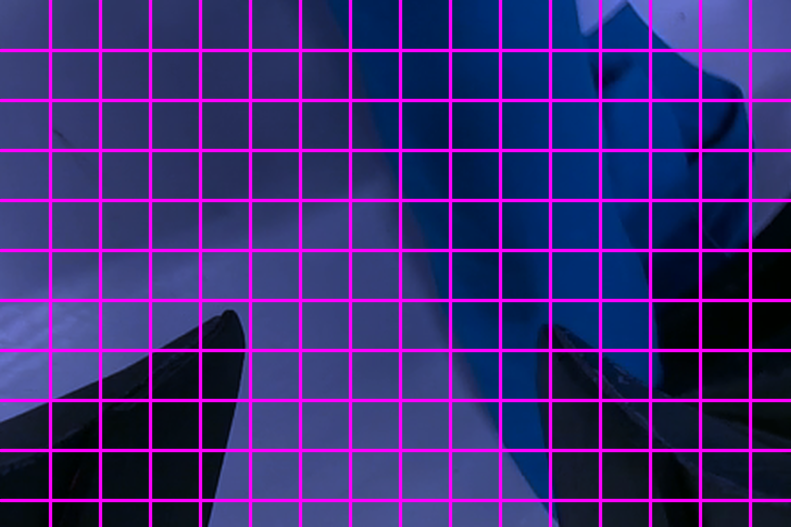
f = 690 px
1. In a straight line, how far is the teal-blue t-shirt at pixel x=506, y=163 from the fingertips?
The separation between the fingertips and the teal-blue t-shirt at pixel x=506, y=163 measures 0.051m.
